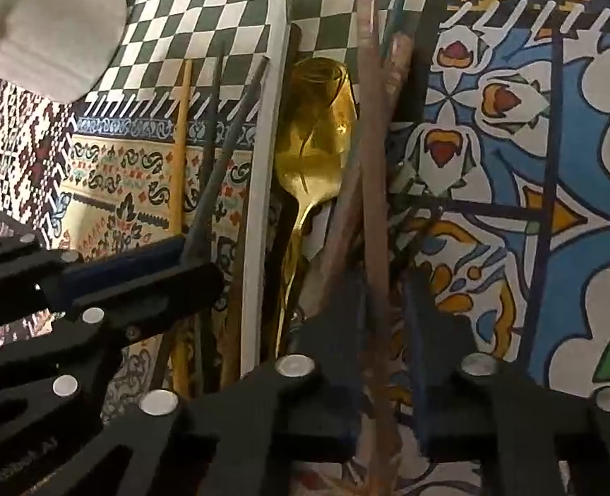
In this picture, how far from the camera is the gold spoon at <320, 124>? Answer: around 13.7 cm
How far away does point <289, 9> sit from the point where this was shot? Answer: around 16.1 cm
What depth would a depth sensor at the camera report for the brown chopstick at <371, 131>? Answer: around 11.8 cm
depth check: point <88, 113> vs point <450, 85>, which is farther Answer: point <88, 113>
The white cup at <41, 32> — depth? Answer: around 18.3 cm
